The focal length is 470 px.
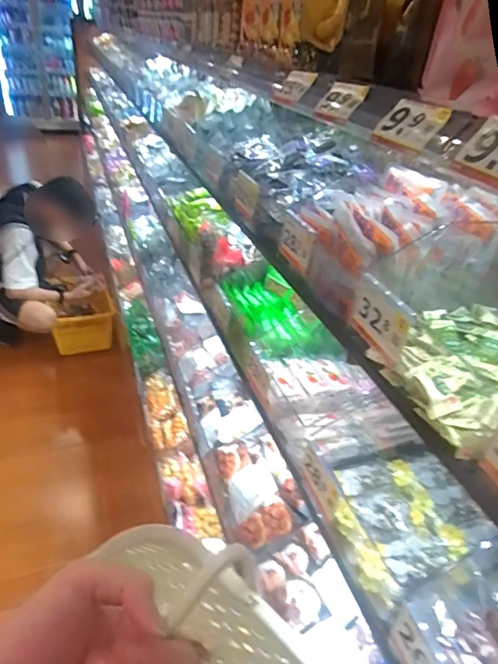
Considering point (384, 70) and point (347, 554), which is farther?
point (384, 70)

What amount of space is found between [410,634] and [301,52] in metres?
0.905

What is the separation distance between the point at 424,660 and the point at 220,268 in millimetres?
768

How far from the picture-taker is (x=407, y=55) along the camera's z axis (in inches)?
30.07

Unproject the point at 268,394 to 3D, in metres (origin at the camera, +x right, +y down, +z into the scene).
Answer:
(0.032, 0.101, 0.756)

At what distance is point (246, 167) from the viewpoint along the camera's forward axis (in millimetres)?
1035

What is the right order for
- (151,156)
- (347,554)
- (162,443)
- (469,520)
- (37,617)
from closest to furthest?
(37,617) < (347,554) < (469,520) < (162,443) < (151,156)

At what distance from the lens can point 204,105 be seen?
1445 mm

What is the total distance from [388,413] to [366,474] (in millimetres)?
166

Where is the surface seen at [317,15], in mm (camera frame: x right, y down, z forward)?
(120, -557, 819)

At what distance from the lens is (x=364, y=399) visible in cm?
78.0

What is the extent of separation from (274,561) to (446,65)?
0.725 meters

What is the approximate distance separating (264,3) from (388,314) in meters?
0.894

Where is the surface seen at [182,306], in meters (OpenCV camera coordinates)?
(-0.212, -0.081, 1.487)

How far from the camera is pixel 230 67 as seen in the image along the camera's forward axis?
120.8 centimetres

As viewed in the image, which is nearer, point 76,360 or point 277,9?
point 277,9

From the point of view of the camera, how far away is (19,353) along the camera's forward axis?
248.7 centimetres

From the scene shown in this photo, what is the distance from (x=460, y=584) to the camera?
0.517m

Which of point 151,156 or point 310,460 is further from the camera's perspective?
point 151,156

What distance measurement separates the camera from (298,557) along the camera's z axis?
73.4 centimetres

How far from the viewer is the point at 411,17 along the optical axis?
2.466 feet

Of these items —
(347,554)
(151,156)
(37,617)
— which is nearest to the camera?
(37,617)

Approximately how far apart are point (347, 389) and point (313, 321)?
16.4 cm
